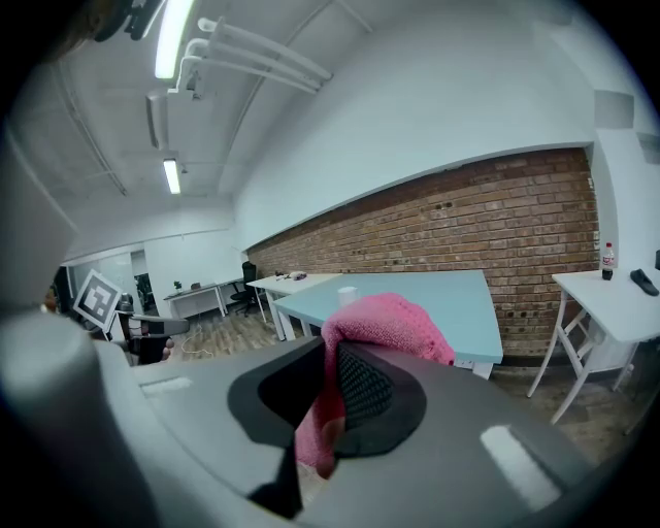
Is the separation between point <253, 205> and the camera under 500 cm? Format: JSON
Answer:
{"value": true}
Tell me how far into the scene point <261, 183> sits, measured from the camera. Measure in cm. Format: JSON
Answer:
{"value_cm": 230}
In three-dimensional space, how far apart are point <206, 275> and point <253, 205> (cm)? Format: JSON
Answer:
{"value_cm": 237}
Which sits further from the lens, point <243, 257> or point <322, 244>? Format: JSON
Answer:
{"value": "point <243, 257>"}
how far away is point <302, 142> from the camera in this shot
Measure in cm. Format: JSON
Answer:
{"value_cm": 143}
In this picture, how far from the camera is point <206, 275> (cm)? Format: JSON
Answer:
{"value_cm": 339}
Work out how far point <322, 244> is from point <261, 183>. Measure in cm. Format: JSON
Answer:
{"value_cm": 166}
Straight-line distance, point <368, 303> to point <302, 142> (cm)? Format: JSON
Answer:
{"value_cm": 191}
